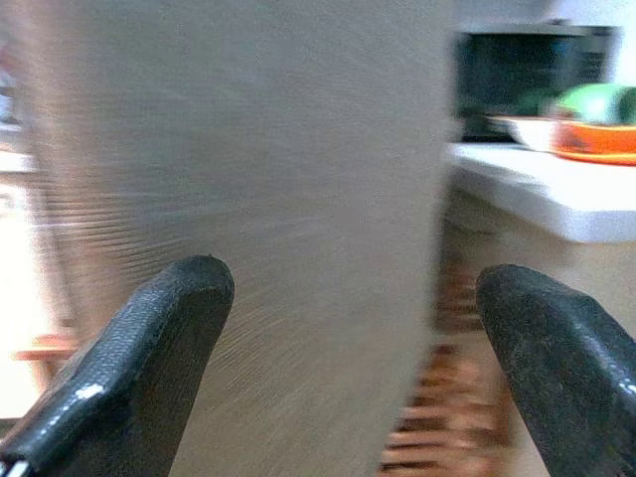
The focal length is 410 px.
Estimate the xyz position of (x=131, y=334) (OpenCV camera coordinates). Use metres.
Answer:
(-0.029, 0.015, 0.062)

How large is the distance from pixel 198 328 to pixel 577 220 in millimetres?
452

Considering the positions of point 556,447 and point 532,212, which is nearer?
point 556,447

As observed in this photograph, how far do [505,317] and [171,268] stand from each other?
72mm

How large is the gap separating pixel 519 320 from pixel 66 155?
109 mm

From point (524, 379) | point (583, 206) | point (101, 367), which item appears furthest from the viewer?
point (583, 206)

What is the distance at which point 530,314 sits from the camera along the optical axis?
78 mm

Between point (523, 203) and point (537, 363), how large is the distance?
48.9 centimetres

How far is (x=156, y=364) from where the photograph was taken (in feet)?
0.208

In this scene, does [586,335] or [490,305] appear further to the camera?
[490,305]

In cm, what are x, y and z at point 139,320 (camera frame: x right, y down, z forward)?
(-2.9, 1.3, 6.5)

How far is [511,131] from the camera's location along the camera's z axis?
3.386 feet

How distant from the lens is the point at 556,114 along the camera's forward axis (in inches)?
34.50

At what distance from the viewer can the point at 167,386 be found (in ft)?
0.223

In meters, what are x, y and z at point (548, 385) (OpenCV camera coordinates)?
(0.041, 0.026, 0.073)

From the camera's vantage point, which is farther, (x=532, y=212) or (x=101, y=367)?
(x=532, y=212)

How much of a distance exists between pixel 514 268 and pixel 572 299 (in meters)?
0.019

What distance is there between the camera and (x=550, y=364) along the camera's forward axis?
0.235ft

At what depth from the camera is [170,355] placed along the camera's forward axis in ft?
0.222

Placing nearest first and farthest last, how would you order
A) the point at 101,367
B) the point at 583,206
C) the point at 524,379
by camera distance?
the point at 101,367 < the point at 524,379 < the point at 583,206

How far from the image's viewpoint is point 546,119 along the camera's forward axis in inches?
34.54

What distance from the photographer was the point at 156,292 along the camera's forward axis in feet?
0.233
